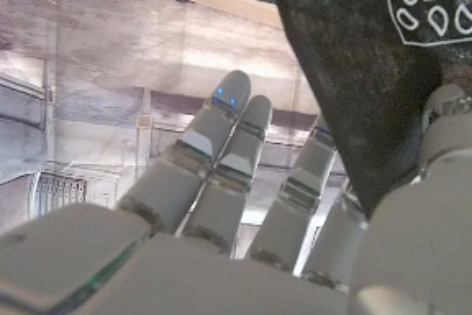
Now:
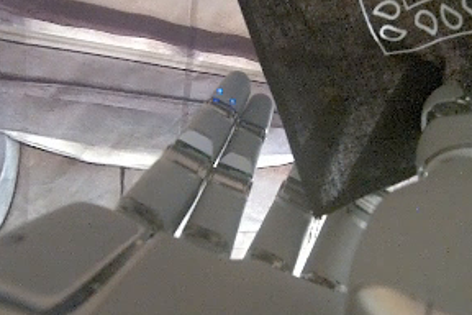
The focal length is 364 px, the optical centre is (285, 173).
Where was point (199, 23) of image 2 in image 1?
[298, 109]
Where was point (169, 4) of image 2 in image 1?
[277, 96]
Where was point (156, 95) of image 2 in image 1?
[264, 165]
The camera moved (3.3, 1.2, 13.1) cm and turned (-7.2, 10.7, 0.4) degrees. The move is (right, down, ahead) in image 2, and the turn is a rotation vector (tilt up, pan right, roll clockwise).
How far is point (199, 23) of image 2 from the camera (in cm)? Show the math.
Match in image 1: (298, 109)
Lens distortion: small, but non-square pixels can throw off triangulation
Depth by eye ≈ 63.2 cm
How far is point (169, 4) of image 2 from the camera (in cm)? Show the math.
Match in image 1: (277, 96)
Lens distortion: small, but non-square pixels can throw off triangulation
Depth by eye ≈ 60.6 cm
